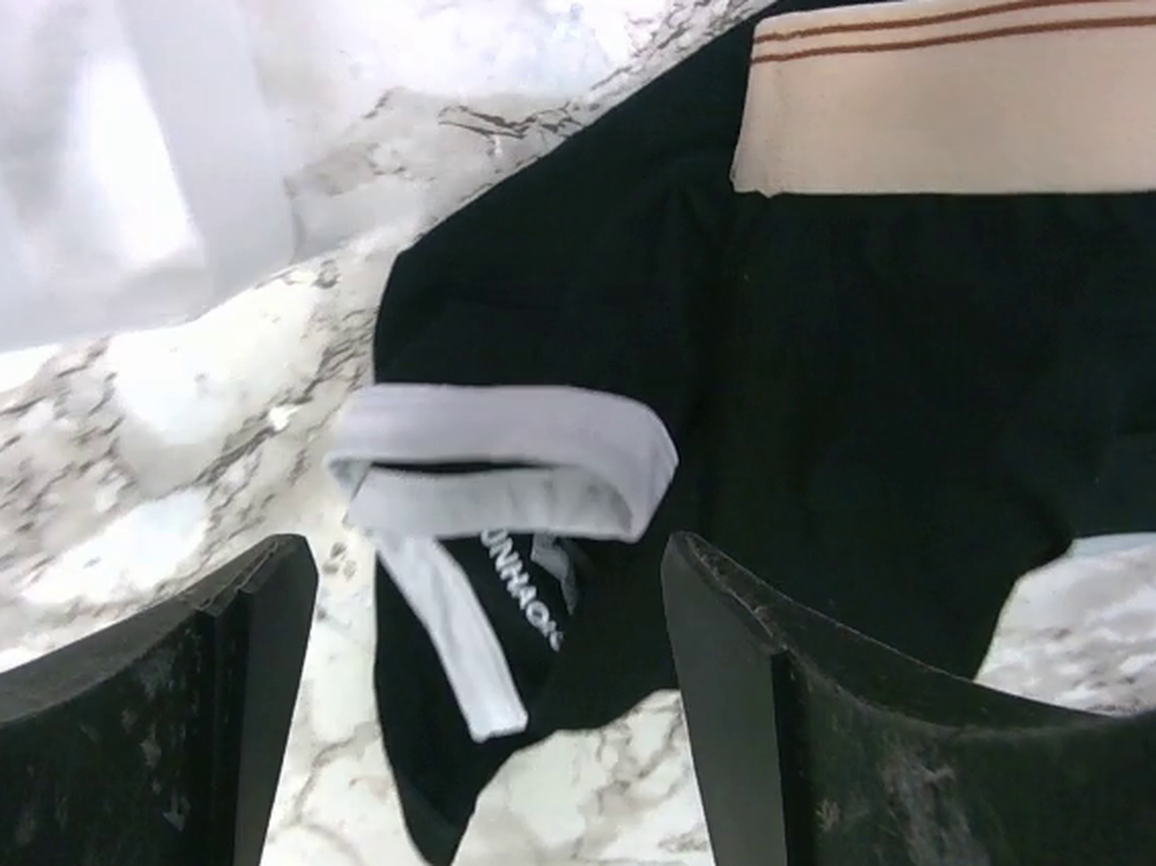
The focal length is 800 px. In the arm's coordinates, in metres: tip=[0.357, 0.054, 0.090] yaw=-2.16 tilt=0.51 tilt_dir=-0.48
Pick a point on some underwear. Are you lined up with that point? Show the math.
Underwear: at (853, 361)
Going straight down, the gripper lands at: (507, 459)
Gap right in the picture ≈ 0.078 m
Gap up in the picture ≈ 0.026 m
Picture right, in the arm's axes = (cos(yaw), sin(yaw)) = (cos(-2.16), sin(-2.16)) = (-0.556, -0.831)
Picture up, in the arm's axes = (-sin(yaw), cos(yaw)) = (0.831, -0.556)
Move = gap right × picture right + gap up × picture up = 0.078 × (-0.556, -0.831) + 0.026 × (0.831, -0.556) = (-0.022, -0.079) m
New position = tip + move = (0.357, 0.054) + (-0.022, -0.079) = (0.335, -0.025) m
Distance to move = √((-0.022)² + (-0.079)²) = 0.082 m
Lined up (within 0.02 m)? 0.082 ≥ 0.02, so no
